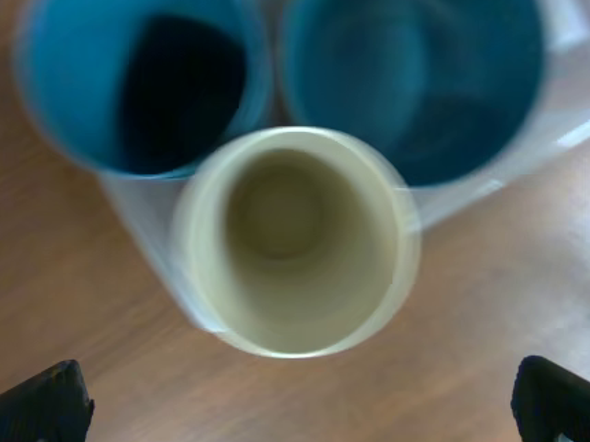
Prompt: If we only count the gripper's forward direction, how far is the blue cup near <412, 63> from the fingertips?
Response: Around 11.5 in forward.

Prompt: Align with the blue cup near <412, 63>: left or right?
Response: Should be right.

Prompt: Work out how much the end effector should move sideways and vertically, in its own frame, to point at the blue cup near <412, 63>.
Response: It's 3.2 in right and 1.3 in up.

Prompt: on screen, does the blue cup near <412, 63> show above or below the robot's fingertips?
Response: The blue cup near <412, 63> appears above the robot's fingertips in the camera image.

